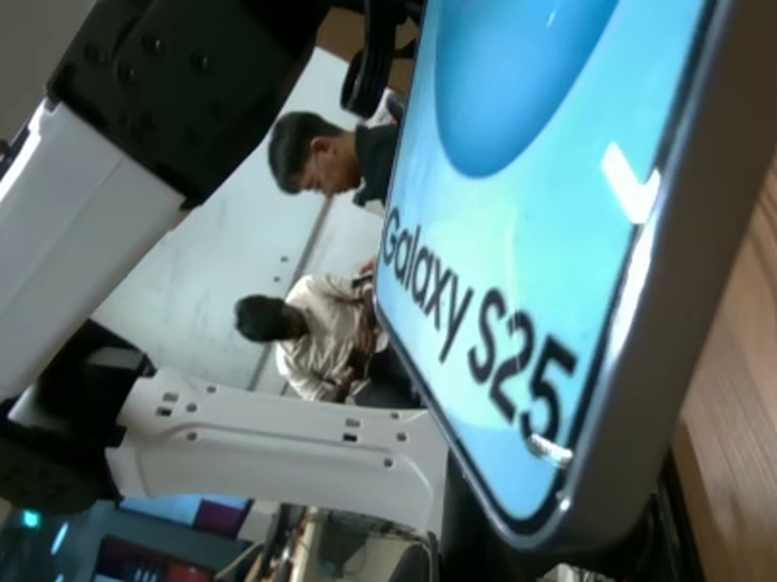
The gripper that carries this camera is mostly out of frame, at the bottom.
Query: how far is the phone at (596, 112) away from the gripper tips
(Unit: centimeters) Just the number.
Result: 7.3
